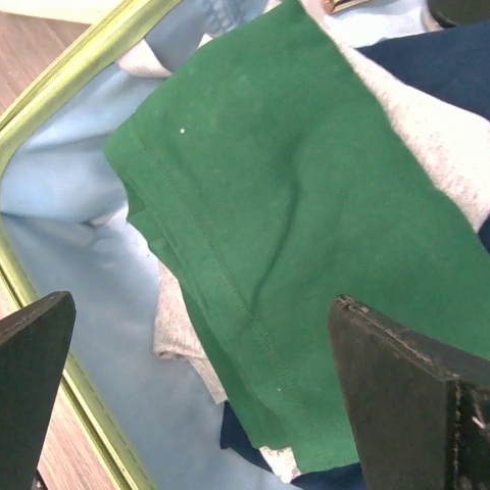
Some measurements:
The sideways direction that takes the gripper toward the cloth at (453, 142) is right.
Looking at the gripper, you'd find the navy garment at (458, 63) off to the right in this shot.
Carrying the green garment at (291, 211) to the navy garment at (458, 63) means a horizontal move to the right in the frame.
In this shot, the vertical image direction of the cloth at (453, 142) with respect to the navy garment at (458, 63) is down.
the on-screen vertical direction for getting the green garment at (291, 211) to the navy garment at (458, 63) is up
